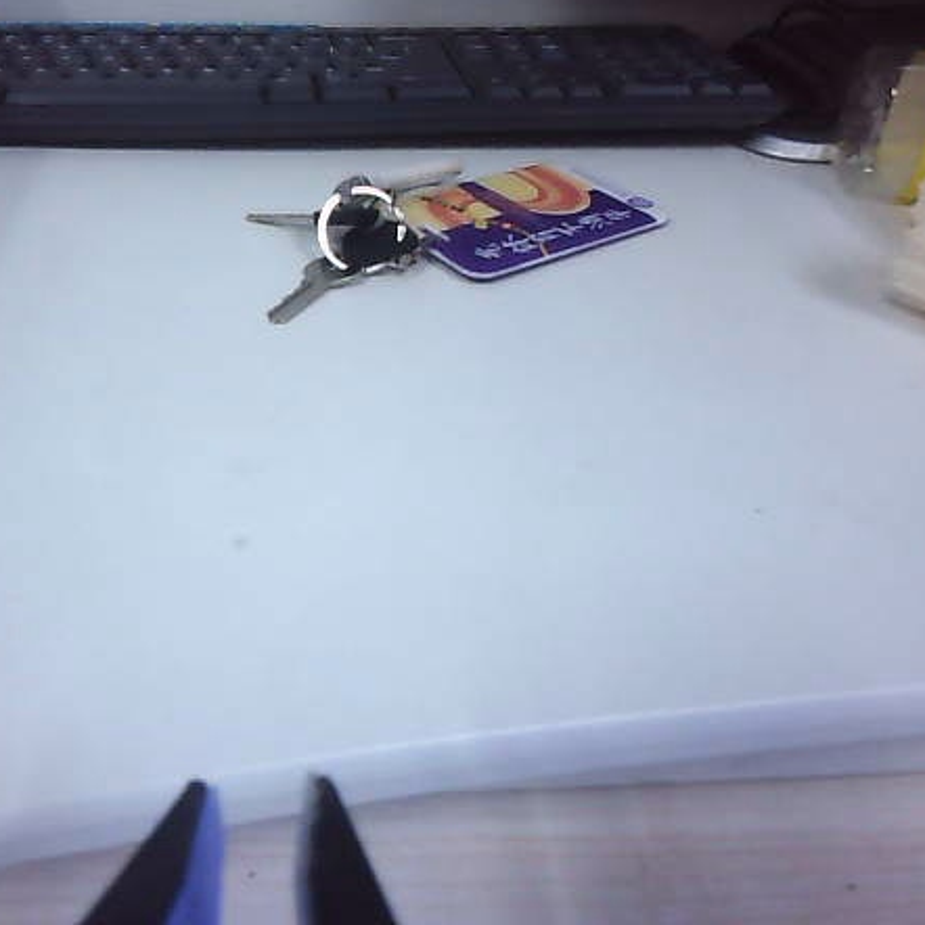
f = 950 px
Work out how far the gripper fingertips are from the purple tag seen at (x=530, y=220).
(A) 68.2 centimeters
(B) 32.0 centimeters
(B)
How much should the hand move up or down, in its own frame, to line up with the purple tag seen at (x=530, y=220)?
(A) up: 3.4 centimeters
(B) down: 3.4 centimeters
(B)
